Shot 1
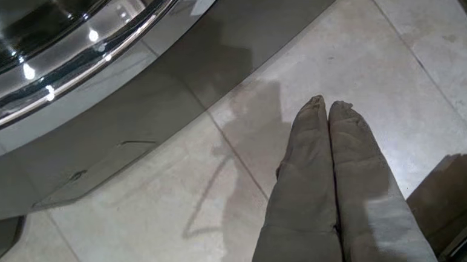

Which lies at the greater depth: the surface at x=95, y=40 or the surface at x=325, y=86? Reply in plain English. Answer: The surface at x=325, y=86 is the more distant one.
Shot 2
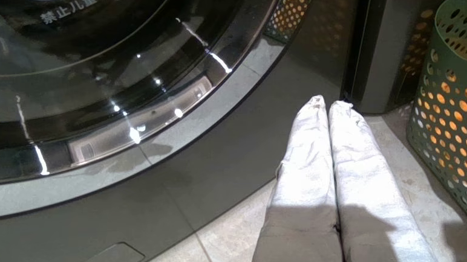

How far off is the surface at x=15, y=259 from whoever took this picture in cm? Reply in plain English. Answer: It's about 50.4 centimeters away.
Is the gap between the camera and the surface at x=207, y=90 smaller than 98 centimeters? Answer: Yep.
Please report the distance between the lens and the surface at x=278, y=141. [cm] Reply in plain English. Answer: Maybe 65.6 centimeters.
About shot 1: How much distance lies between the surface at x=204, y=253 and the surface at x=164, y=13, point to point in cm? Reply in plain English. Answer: Approximately 45.9 centimeters.
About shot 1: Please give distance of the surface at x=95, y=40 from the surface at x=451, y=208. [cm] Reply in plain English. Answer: About 56.0 centimeters, straight-line.
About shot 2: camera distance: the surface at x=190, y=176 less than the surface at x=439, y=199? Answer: Yep.
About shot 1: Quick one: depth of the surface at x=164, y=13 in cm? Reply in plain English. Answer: 32.6 centimeters.
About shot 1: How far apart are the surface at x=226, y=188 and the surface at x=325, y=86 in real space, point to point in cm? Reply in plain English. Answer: They're about 24.0 centimeters apart.
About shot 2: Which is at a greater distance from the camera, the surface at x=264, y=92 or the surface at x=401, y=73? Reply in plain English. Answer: The surface at x=401, y=73, by depth.
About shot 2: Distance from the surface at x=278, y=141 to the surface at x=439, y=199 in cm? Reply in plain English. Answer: Just about 34.6 centimeters.
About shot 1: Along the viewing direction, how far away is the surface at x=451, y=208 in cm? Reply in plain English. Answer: Maybe 58.5 centimeters.
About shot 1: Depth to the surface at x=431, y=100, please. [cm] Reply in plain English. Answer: I'd estimate 60.6 centimeters.
